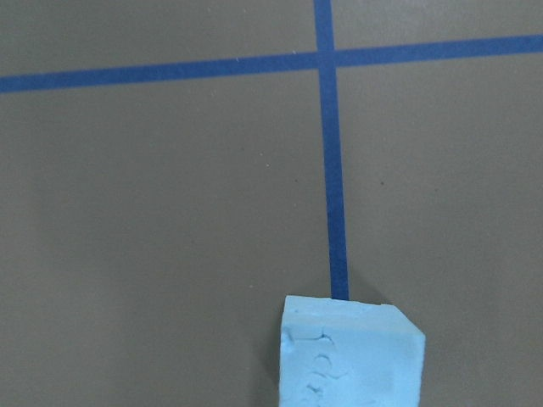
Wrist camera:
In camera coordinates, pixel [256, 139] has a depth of 227 millimeters.
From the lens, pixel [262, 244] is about 225 millimeters away.
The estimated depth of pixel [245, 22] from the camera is 228 millimeters.
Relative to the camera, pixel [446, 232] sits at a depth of 218 millimeters.
